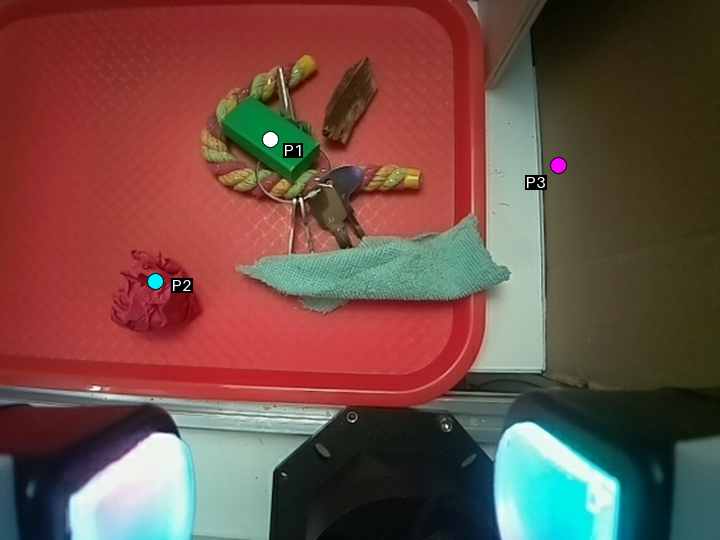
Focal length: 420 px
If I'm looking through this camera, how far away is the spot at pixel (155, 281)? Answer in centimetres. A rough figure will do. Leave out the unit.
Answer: 25
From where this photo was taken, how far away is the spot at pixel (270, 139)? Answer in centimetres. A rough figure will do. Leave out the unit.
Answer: 27
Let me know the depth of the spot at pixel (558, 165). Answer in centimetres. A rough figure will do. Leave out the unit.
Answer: 28
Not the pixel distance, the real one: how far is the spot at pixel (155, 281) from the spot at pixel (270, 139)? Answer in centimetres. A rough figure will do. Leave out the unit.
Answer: 12
